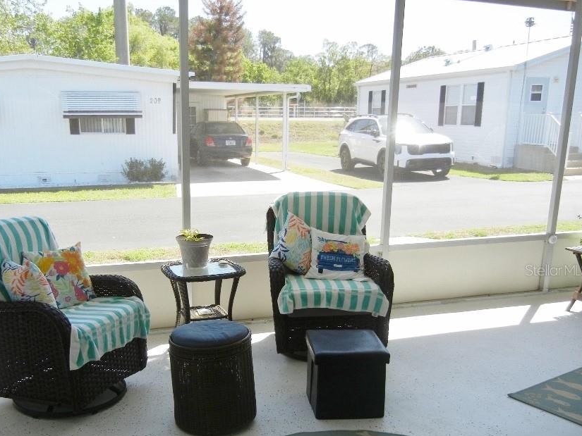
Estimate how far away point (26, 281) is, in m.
3.224
